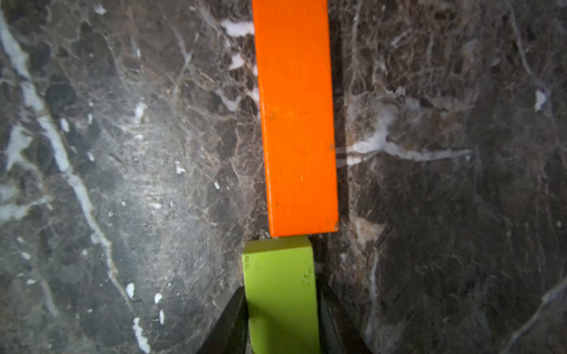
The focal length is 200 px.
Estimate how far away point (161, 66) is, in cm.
8.9
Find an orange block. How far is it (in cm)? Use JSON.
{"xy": [290, 22], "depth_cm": 7.6}
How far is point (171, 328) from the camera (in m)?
0.097
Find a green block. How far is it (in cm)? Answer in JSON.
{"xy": [278, 269], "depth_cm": 8.1}
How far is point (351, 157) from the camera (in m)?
0.095
